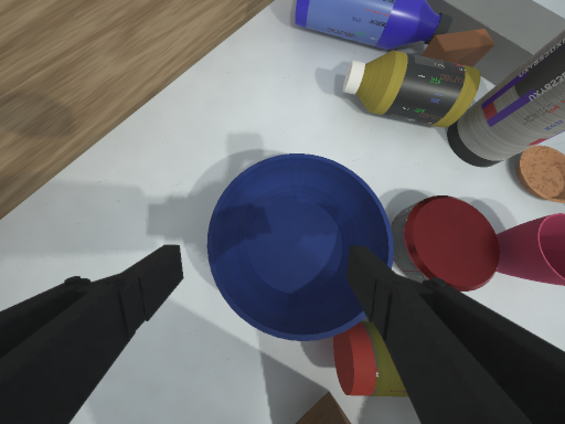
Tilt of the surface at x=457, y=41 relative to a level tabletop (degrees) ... 0
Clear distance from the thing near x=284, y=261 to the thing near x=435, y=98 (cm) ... 9.6
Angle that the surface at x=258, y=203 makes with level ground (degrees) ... 55
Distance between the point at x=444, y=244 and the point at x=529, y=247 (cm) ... 6.1
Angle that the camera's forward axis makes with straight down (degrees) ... 16
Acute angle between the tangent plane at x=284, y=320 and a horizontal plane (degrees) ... 65
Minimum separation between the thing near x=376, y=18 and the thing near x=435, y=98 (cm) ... 4.6
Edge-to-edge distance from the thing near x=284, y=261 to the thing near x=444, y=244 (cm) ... 2.4
